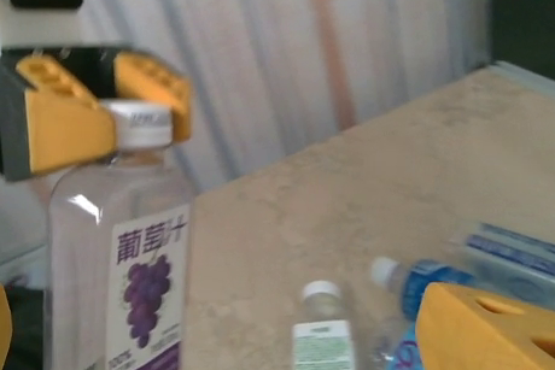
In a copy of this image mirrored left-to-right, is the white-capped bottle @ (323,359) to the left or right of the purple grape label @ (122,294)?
left

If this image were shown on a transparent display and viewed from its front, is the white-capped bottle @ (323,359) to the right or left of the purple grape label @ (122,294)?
right

